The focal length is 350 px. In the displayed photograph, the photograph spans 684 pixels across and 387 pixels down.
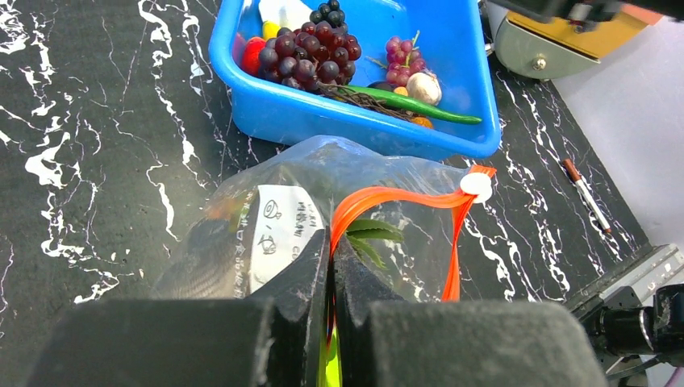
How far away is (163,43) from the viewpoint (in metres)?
0.409

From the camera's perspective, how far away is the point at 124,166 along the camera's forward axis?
34.5cm

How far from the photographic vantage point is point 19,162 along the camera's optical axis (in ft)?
1.025

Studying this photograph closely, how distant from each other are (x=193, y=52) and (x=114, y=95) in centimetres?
10.7

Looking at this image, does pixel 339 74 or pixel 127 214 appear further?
pixel 339 74

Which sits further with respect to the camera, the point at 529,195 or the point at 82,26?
the point at 529,195

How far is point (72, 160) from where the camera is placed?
329mm

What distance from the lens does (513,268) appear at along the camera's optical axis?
0.489 m

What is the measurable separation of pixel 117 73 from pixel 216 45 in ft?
0.544

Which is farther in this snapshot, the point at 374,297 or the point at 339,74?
the point at 339,74

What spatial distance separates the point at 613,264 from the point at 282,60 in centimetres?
61.8

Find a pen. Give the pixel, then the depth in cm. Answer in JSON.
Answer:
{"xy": [587, 193], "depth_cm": 61.0}

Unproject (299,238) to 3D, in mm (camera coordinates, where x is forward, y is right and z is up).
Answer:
(159, -16, -19)

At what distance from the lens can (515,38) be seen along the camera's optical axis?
0.566 m

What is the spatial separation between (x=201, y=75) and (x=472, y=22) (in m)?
0.347

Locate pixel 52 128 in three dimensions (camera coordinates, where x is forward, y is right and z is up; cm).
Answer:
(33.3, -27.4, 6.6)

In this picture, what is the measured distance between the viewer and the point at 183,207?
35.2cm

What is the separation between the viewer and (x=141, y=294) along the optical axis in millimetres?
311
